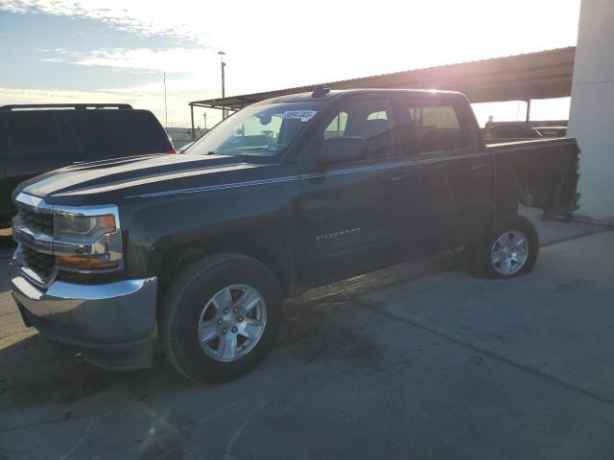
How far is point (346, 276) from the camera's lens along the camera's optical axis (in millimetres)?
3896

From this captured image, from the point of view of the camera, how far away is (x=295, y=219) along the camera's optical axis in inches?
135

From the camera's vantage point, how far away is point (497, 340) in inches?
146

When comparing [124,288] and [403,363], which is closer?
[124,288]

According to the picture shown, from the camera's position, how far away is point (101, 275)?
2744 millimetres

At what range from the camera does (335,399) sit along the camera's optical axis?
2.97 m

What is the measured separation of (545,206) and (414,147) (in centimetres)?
226

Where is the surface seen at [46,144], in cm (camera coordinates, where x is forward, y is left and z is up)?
(720, 394, 130)

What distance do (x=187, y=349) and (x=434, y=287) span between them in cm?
287

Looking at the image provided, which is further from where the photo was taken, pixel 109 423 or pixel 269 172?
pixel 269 172

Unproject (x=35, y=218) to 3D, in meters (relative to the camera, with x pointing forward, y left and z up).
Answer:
(3.04, 1.73, 0.07)

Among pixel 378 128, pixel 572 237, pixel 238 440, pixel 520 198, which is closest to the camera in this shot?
pixel 238 440

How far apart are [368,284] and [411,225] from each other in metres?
1.15

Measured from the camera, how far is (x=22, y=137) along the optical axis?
710 cm

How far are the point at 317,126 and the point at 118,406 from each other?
2.37m

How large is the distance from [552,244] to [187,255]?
5603 millimetres

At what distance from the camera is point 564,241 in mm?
6898

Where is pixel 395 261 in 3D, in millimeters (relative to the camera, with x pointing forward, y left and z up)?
(4215, -785, -276)

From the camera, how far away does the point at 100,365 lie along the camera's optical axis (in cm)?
285

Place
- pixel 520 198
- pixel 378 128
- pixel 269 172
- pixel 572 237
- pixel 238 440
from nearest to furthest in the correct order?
pixel 238 440 < pixel 269 172 < pixel 378 128 < pixel 520 198 < pixel 572 237

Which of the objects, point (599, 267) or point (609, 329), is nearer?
point (609, 329)

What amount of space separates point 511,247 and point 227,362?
355cm

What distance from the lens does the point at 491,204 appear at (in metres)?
4.90
